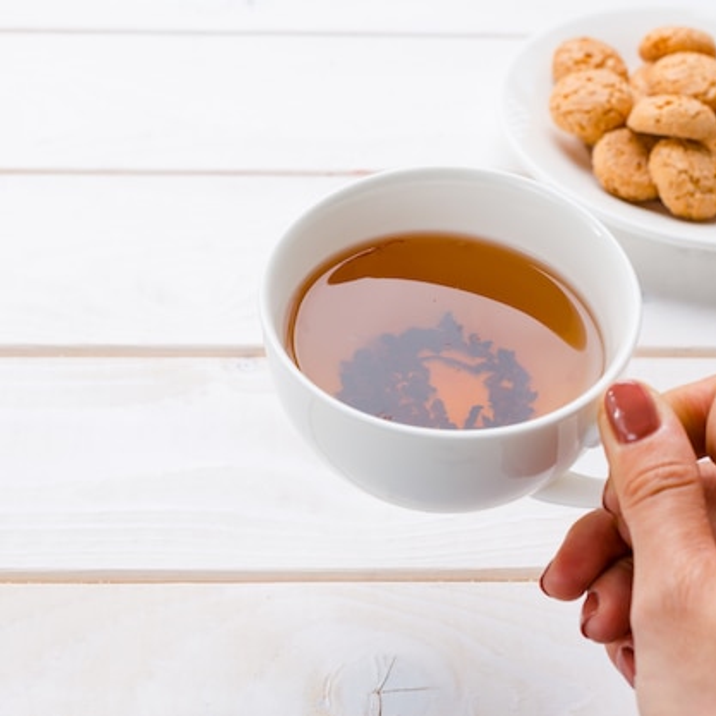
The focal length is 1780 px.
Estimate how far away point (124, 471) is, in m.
0.57
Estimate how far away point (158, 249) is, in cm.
64.1
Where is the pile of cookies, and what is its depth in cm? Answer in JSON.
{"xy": [694, 122], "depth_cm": 63.9}
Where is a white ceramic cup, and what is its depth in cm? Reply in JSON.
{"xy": [433, 449], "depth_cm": 44.2}
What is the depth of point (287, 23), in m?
0.75
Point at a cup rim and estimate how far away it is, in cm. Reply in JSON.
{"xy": [447, 433], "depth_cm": 43.9}
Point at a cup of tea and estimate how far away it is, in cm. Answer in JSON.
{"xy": [449, 335], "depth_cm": 49.9}
